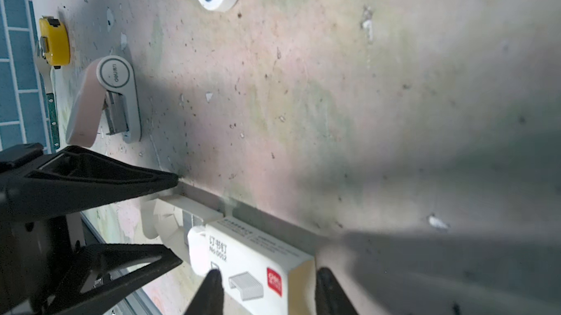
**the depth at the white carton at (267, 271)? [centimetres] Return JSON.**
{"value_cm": 10.5}

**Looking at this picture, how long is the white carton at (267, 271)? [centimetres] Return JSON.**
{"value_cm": 5.6}

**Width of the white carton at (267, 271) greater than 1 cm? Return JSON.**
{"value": true}

